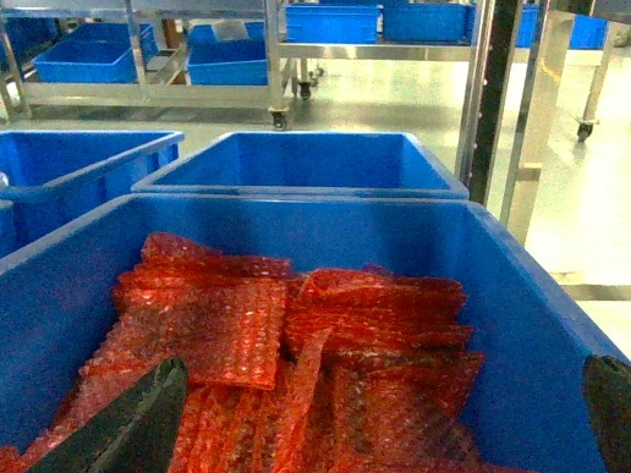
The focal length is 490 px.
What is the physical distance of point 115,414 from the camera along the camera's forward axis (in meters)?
0.078

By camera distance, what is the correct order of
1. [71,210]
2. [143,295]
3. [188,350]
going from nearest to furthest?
[188,350], [143,295], [71,210]

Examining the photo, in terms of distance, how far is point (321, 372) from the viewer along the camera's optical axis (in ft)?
1.184

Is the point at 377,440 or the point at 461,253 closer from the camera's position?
the point at 377,440

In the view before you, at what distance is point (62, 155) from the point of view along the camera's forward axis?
976 mm

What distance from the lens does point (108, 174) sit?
0.670 metres

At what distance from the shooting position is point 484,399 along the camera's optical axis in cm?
34.7

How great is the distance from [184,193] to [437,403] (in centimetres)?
31.6

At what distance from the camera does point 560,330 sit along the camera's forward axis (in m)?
0.245

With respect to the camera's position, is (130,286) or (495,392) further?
(130,286)

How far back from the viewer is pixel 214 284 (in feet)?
1.426

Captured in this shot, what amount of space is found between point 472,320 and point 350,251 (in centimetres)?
15.1

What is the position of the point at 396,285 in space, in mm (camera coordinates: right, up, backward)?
(68, -42, -409)

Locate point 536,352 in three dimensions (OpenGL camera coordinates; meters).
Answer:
(0.126, -0.066, -0.270)

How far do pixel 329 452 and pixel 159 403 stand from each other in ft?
0.731

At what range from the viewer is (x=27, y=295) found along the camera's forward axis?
0.328 m

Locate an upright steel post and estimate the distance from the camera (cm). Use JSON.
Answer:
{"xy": [493, 73], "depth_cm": 70.0}

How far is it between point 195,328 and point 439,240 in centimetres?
25.0
